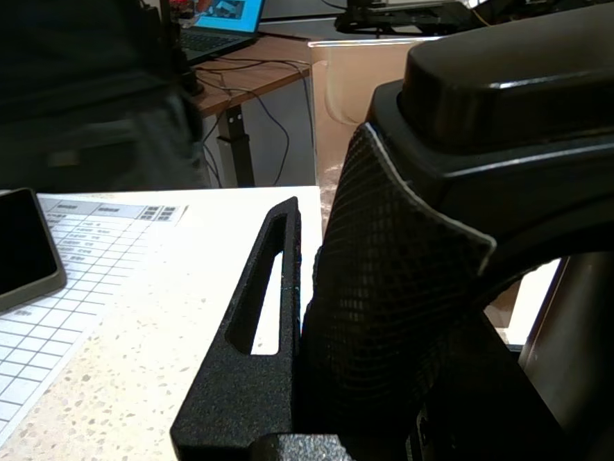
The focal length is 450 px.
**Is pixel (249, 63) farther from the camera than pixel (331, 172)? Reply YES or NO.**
YES

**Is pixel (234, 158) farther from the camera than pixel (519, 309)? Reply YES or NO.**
YES

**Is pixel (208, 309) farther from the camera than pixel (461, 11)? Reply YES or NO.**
NO

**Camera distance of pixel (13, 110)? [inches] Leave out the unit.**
17.5

